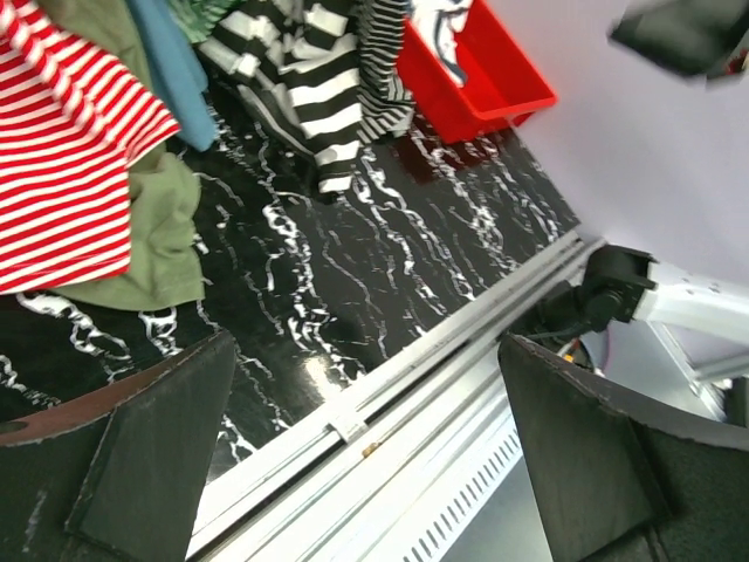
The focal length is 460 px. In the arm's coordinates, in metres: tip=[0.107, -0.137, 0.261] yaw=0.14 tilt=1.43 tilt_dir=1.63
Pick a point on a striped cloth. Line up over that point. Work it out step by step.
Striped cloth: pixel (78, 120)
Spot straight below the gripper: (197, 460)
Gap right in the picture ≈ -0.139 m
Gap up in the picture ≈ 0.189 m
Picture right, in the arm's axes = (cos(yaw), sin(yaw)) = (cos(0.14), sin(0.14)) = (0.990, 0.140)
Picture up, in the arm's axes = (-sin(yaw), cos(yaw)) = (-0.140, 0.990)
Move = gap right * picture right + gap up * picture up = -0.139 * (0.990, 0.140) + 0.189 * (-0.140, 0.990) = (-0.164, 0.168) m
Goal = tip + move = (0.107, -0.137) + (-0.164, 0.168) = (-0.057, 0.031) m
Distance to move = sqrt((-0.164)^2 + 0.168^2) = 0.235 m
Lined up already (within 0.02 m)? 0.235 >= 0.02, so no
